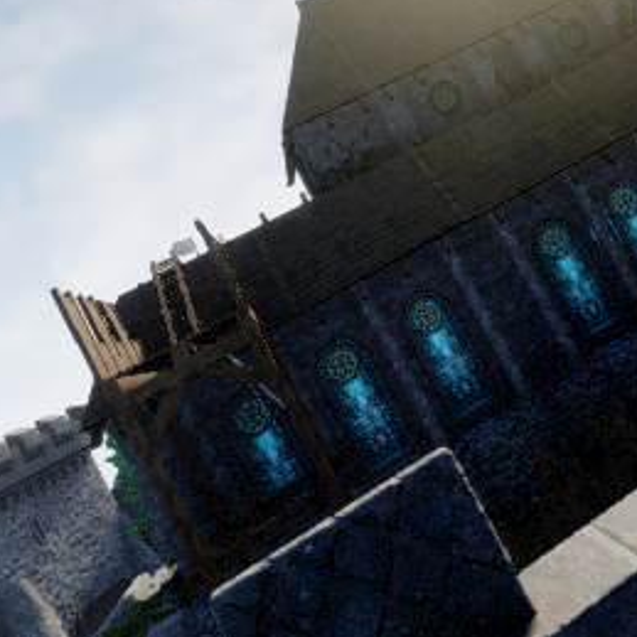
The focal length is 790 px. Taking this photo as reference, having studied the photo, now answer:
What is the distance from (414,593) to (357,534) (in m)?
0.42

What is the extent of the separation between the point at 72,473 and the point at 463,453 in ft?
141

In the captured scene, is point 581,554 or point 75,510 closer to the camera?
point 581,554

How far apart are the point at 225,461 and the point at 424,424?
5.89 metres

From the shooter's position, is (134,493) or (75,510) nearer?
(134,493)

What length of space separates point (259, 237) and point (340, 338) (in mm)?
4441

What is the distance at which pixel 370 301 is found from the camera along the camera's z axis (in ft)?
81.8

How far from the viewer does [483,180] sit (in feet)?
83.9

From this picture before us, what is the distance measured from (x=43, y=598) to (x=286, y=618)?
56.8m

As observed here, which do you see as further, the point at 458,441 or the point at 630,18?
the point at 630,18

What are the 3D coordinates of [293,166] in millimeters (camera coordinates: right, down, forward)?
(-869, -6300, 32171)

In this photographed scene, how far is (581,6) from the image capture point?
92.1 feet

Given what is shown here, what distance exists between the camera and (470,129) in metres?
26.9

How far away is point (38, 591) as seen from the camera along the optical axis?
56.7 m

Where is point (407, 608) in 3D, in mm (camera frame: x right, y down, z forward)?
(492, 1424, 4280)

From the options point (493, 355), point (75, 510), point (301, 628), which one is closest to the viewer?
point (301, 628)

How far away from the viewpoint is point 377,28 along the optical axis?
29.8 m

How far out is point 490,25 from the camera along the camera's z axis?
28411 mm

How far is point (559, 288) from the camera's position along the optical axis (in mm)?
25409

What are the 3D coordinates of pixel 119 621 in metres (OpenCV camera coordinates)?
(-6.16, 9.71, 30.72)

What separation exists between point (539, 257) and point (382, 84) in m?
8.65

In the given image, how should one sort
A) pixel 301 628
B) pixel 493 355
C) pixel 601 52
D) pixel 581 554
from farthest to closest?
1. pixel 601 52
2. pixel 493 355
3. pixel 581 554
4. pixel 301 628

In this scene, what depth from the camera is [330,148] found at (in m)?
28.5
